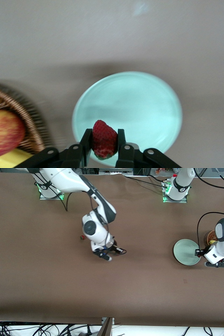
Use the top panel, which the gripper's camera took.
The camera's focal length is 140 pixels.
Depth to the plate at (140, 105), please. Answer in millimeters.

The camera is 263 mm from the plate at (140, 105).

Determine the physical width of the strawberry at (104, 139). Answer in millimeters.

About 27 mm, judging by the image.

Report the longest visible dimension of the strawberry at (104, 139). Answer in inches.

About 1.5 in.

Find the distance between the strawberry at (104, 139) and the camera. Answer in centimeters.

I'd estimate 13.7 cm.

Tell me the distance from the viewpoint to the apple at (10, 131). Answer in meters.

0.216 m, roughly.

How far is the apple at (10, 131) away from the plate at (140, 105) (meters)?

roughly 0.225 m

